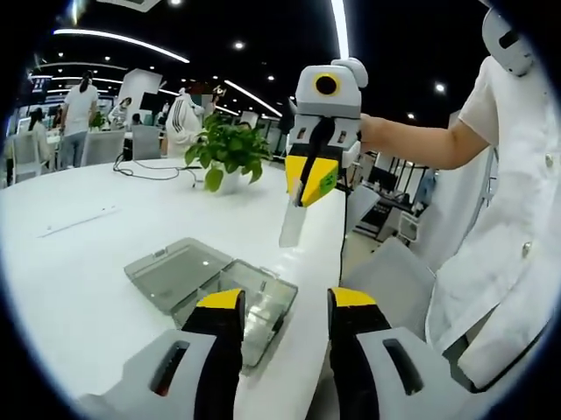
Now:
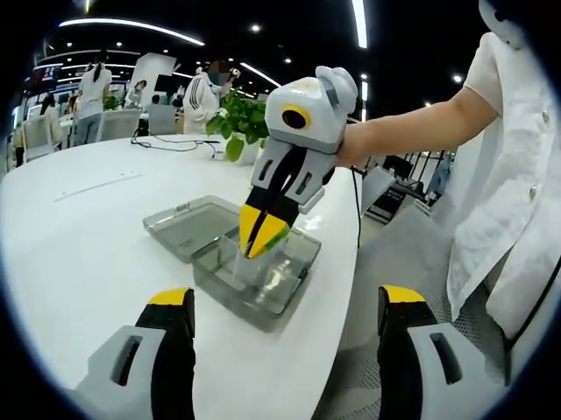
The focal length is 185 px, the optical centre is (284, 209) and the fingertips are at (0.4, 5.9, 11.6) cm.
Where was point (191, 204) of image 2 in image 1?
[169, 248]
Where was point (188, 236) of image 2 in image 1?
[167, 286]
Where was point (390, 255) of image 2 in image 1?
[371, 288]
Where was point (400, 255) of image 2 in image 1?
[380, 292]
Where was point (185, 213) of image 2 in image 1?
[164, 258]
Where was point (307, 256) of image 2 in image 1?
[284, 301]
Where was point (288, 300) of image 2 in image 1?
[265, 349]
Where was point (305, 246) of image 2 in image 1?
[282, 290]
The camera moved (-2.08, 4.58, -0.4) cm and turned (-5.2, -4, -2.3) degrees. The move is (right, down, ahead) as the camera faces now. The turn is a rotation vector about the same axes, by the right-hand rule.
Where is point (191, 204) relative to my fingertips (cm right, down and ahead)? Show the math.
Same point in image 1: (169, 248)
Lens distortion: too large to triangulate
Depth ≈ 30.0 cm
Right of the camera ≈ -16.5 cm
Down from the camera ≈ -0.8 cm
From the fingertips = (right, down, depth) - fingertips = (-16.5, -0.8, 30.0) - (0.4, 5.9, 11.6) = (-16.9, -6.7, 18.4) cm
If I closed now, would that point be between the fingertips? no
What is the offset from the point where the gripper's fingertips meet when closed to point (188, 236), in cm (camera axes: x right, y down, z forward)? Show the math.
Same point in image 1: (167, 286)
Lens distortion: too large to triangulate
Depth ≈ 23.1 cm
Right of the camera ≈ -13.3 cm
Down from the camera ≈ 3.9 cm
From the fingertips = (right, down, depth) - fingertips = (-13.3, 3.9, 23.1) - (0.4, 5.9, 11.6) = (-13.7, -2.0, 11.5) cm
If I closed now, would that point be between the fingertips? no
